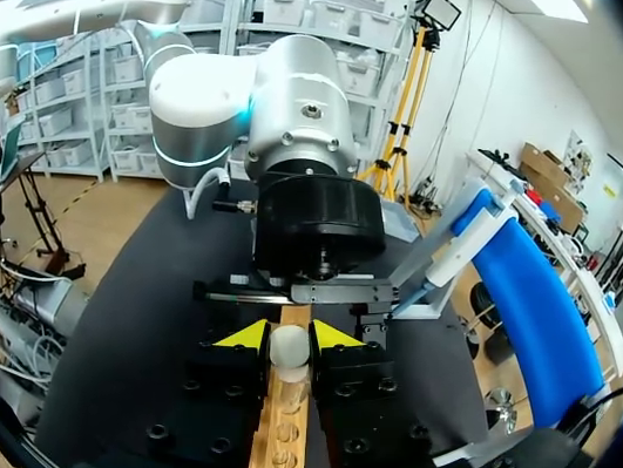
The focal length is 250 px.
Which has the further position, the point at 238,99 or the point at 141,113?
the point at 141,113

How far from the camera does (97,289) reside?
0.310 m

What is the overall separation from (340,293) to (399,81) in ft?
5.626

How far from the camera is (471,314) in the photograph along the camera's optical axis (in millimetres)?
1425

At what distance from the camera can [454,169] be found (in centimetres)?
237.1

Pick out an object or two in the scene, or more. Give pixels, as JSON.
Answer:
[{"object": "white stopper", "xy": [289, 351]}]

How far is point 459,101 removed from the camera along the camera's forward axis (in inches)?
74.39

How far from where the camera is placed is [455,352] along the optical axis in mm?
360

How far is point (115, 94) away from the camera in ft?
5.205

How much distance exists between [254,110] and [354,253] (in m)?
0.160

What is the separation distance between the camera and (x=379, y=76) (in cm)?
172.2

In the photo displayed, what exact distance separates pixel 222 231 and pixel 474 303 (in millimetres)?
1218

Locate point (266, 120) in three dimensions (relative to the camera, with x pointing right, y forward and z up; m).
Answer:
(-0.034, 0.177, 0.089)

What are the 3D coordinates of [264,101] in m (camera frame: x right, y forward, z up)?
(-0.038, 0.188, 0.114)

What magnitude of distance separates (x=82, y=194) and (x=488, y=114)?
4.243 m

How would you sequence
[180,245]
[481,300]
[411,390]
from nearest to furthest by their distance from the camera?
[411,390] < [180,245] < [481,300]

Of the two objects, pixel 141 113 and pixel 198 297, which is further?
pixel 141 113

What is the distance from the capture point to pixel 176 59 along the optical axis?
0.172m
